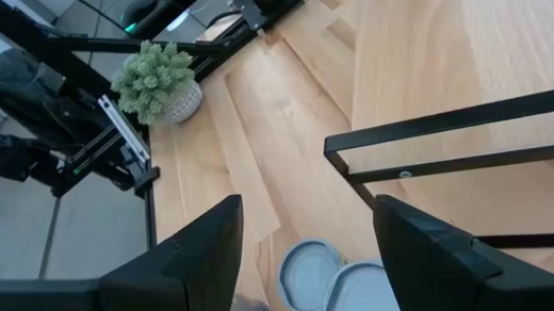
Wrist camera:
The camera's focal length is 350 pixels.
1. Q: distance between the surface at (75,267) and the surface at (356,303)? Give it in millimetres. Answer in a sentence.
The real-world distance between the surface at (75,267) and the surface at (356,303) is approximately 2272 millimetres.
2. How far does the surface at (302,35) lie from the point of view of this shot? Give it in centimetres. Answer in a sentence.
The surface at (302,35) sits 59.8 centimetres from the camera.
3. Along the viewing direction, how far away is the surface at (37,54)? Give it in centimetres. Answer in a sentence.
Seen from the camera, the surface at (37,54) lies at a depth of 58.2 centimetres.
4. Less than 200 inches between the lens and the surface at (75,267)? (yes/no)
Yes.
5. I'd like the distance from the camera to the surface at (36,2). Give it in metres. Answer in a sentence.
The surface at (36,2) has a depth from the camera of 4.995 metres.
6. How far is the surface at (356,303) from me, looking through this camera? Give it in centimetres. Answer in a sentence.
The surface at (356,303) is at a depth of 24.8 centimetres.
